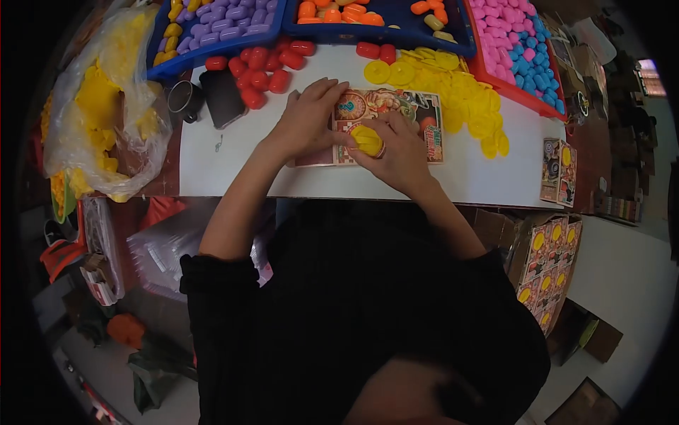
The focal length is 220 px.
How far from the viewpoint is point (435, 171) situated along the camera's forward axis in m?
0.41

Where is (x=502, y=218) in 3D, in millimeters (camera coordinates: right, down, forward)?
(438, 21, 535)

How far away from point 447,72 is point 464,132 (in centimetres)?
13.2

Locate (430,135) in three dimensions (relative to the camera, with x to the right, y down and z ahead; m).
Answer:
(0.125, -0.123, 0.325)

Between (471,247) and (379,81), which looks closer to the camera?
(471,247)

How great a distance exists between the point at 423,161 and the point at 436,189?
0.144 feet

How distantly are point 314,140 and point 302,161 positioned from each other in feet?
0.24

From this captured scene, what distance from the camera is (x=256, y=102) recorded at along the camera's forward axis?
326 millimetres

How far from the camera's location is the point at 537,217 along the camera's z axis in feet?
1.51

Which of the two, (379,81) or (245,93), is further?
(379,81)

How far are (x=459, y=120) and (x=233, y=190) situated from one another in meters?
0.43

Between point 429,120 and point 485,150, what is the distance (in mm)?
182

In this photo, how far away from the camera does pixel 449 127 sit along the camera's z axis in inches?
15.36

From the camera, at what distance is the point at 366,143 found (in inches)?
12.31

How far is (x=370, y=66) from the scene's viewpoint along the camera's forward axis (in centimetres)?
34.6

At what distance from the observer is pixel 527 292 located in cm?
48.6

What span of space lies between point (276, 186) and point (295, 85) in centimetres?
19.6

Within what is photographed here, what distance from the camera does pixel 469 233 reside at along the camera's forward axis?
31.1 centimetres

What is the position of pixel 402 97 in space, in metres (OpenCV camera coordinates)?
(0.078, -0.184, 0.310)

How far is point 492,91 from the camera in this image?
350 millimetres
